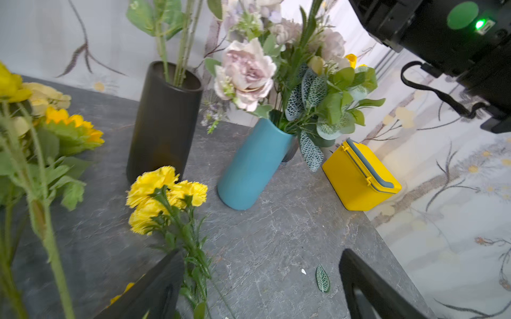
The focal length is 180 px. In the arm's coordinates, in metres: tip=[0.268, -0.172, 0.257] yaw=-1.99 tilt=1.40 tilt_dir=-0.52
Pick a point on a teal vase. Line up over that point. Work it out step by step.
Teal vase: pixel (247, 175)
Where the gripper would land: below the picture
Error right in the picture ≈ 0.049 m
Error up in the picture ≈ 0.206 m
Picture right, in the arm's axes = (cos(yaw), sin(yaw)) = (cos(-1.99), sin(-1.99)) = (-0.407, -0.913)
Picture up, in the arm's axes = (-sin(yaw), cos(yaw)) = (0.913, -0.407)
Move = error right * picture right + error up * picture up = 0.049 * (-0.407, -0.913) + 0.206 * (0.913, -0.407) = (0.168, -0.129) m
Target = tip + move = (0.268, -0.172) + (0.168, -0.129) = (0.436, -0.301) m
Length of the move = sqrt(0.168^2 + (-0.129)^2) = 0.212 m
Already lined up (within 0.02 m)? 0.212 >= 0.02, so no
